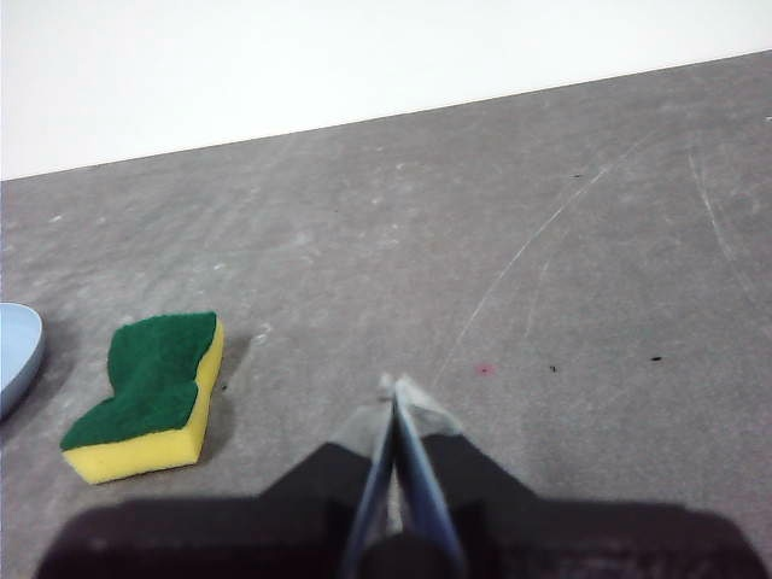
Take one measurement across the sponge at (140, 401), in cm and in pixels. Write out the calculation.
Actual span ≈ 10.0 cm
Opposite edges: (124, 477), (159, 316)
Apparent span = √((159 - 124)² + (477 - 316)²) = 165 px
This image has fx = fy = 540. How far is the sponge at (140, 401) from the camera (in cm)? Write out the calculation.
Depth = focal length × actual span / apparent span = 540 × 10.0 / 165 = 32.7 cm
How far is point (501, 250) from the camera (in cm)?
40.4
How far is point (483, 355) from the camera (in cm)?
31.4
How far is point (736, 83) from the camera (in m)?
0.597
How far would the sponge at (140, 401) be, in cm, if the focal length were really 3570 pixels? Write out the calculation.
Depth = focal length × actual span / apparent span = 3570 × 10.0 / 165 = 216.4 cm
